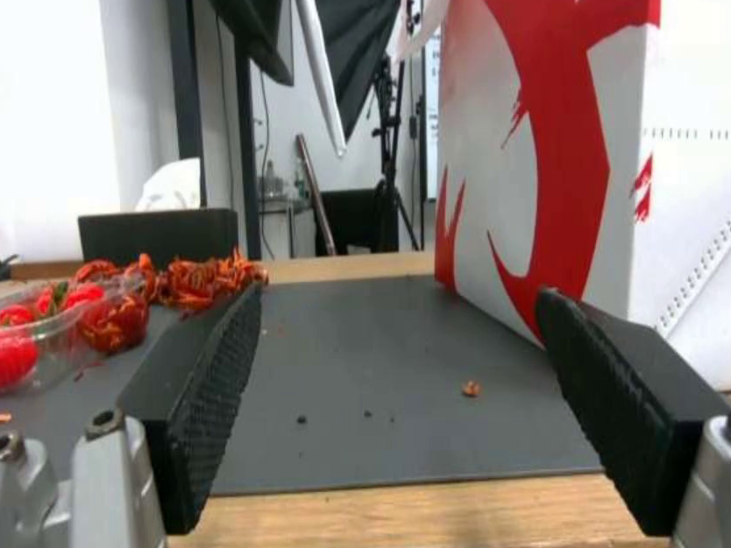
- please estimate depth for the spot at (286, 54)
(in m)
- Roughly 1.420 m
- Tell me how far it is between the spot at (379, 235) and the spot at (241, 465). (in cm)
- Roughly 229.9 cm
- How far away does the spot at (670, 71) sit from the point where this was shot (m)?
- Roughly 0.189 m
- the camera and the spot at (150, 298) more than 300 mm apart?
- Yes
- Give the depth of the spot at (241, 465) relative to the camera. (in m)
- Roughly 0.166 m
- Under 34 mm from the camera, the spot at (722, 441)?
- No
